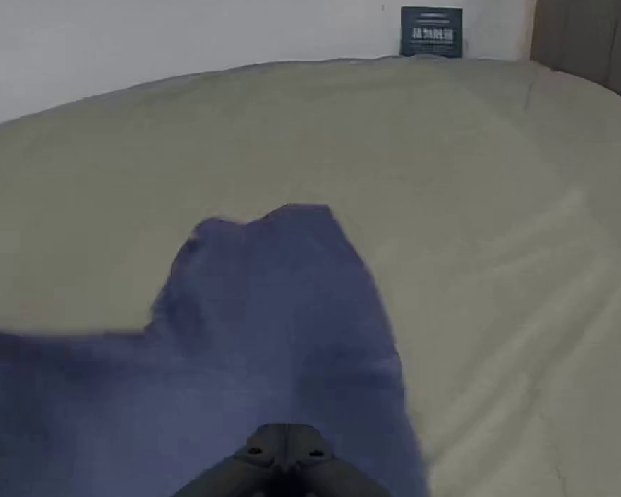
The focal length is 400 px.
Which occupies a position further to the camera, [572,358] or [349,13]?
[349,13]

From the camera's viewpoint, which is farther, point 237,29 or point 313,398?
point 237,29

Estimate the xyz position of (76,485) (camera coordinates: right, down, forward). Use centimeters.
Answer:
(-14.9, 15.3, 20.0)

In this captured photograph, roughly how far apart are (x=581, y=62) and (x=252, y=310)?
893 mm

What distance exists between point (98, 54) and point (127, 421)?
986 millimetres

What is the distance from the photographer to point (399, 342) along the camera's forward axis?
11.83 inches

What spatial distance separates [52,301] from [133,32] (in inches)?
32.03

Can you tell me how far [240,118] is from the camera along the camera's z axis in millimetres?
641

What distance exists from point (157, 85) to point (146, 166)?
1.511ft

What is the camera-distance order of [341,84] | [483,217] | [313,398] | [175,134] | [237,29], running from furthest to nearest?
[237,29] > [341,84] > [175,134] > [483,217] > [313,398]

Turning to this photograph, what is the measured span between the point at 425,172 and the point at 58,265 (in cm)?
44.1

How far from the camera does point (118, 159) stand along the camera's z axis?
1.832 feet

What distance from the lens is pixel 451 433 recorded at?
244 millimetres

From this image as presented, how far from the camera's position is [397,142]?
1.768 ft

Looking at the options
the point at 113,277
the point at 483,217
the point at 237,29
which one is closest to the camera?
the point at 113,277

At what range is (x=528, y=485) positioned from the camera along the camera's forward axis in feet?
0.688

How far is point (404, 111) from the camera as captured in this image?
626 mm

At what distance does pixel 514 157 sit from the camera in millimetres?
494

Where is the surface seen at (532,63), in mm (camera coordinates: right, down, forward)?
(575, -475, 866)

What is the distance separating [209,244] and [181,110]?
428 millimetres

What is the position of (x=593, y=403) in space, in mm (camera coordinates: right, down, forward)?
(219, 117, 245)

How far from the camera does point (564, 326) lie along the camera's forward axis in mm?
297

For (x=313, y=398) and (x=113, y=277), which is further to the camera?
(x=113, y=277)
